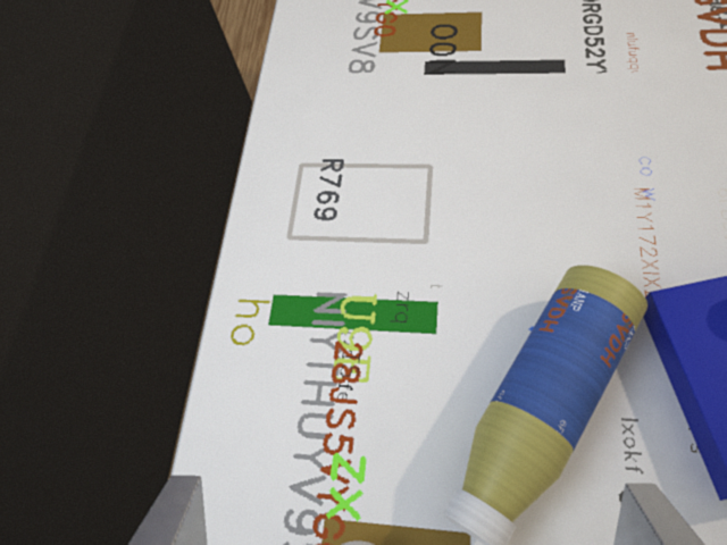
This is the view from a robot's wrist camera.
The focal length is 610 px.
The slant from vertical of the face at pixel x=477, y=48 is 90 degrees.
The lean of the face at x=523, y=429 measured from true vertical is 84 degrees.
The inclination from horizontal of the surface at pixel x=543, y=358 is 27 degrees.
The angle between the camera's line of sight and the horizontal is 63 degrees.
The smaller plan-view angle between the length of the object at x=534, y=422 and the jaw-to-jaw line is 57 degrees.
